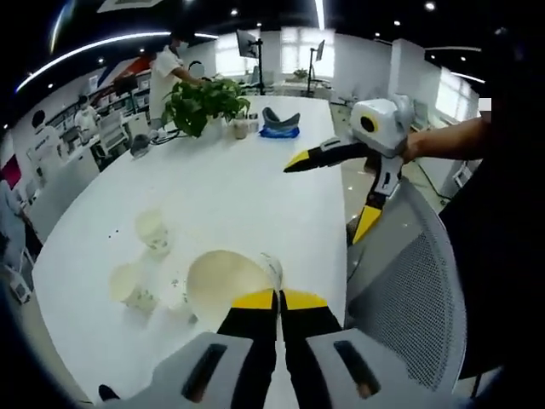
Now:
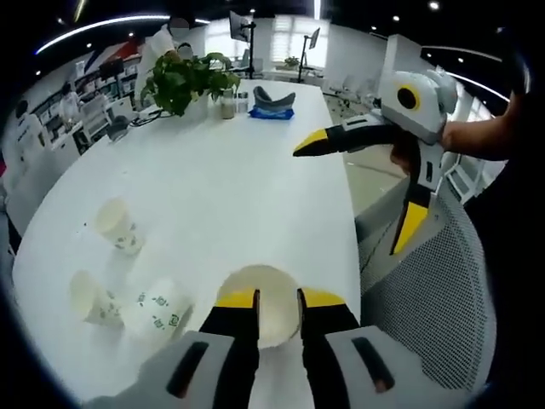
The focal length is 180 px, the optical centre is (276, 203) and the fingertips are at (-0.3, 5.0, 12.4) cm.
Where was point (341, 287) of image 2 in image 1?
[327, 287]
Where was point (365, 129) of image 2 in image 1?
[339, 148]
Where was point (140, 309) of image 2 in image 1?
[172, 298]
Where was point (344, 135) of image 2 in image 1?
[322, 154]
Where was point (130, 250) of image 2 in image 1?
[162, 250]
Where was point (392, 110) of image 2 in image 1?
[359, 132]
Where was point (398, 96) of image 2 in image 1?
[361, 122]
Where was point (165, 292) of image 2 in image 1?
[193, 284]
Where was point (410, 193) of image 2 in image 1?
[368, 199]
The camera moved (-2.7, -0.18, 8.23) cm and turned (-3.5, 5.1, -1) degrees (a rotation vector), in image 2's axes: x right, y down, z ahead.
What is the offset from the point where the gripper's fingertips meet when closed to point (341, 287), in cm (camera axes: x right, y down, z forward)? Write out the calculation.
In image 1: (327, 287)
Lens distortion: too large to triangulate
Depth ~ 23.6 cm
Right of the camera ~ 9.6 cm
Down from the camera ~ 12.5 cm
Offset = (right, down, depth) - fingertips = (9.6, 12.5, 23.6) - (-0.3, 5.0, 12.4) = (9.9, 7.5, 11.2) cm
Would the fingertips close on that exact spot? no
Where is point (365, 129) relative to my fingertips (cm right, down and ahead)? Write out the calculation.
In image 1: (339, 148)
Lens distortion: too large to triangulate
Depth ~ 18.5 cm
Right of the camera ~ 10.8 cm
Down from the camera ~ -9.0 cm
Offset = (right, down, depth) - fingertips = (10.8, -9.0, 18.5) - (-0.3, 5.0, 12.4) = (11.1, -14.0, 6.1) cm
Would the fingertips close on that exact spot? no
